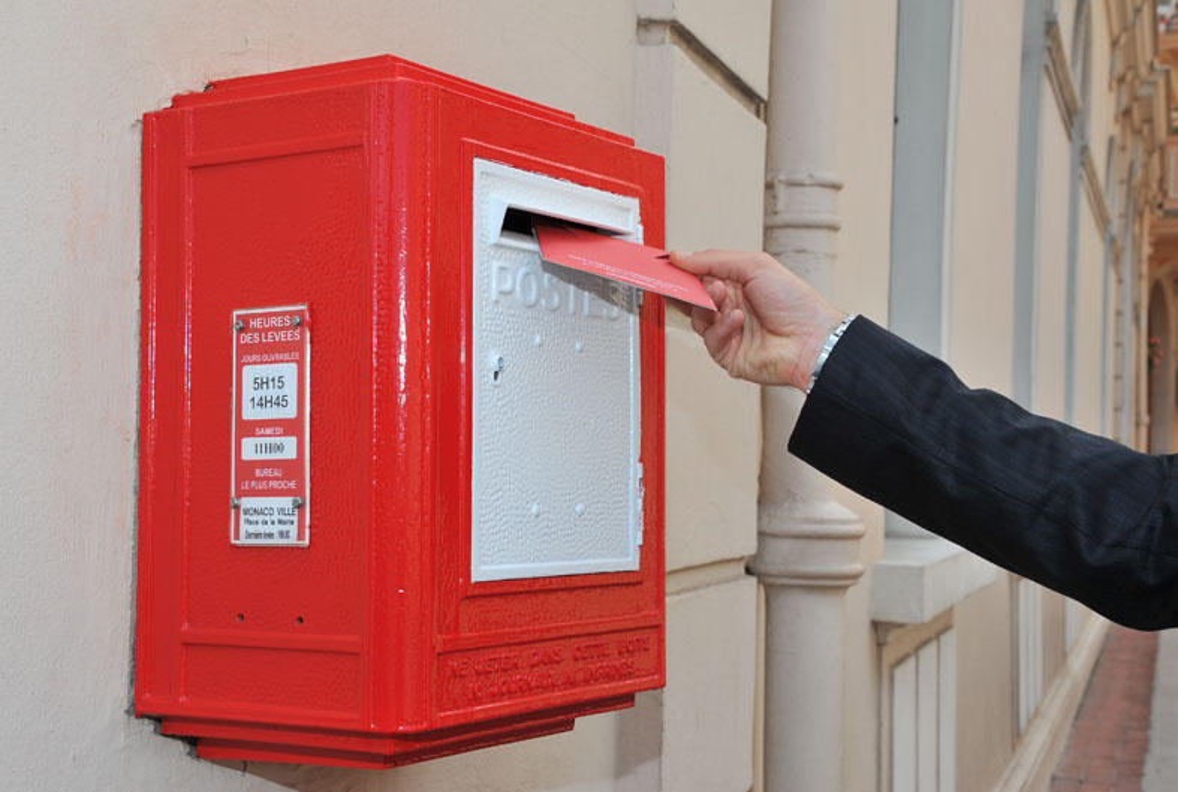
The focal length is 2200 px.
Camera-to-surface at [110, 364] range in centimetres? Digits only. 156
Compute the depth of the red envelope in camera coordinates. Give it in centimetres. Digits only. 168
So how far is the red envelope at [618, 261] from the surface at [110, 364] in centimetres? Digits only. 39
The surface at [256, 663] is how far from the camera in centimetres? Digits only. 154
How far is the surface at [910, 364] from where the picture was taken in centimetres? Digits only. 186
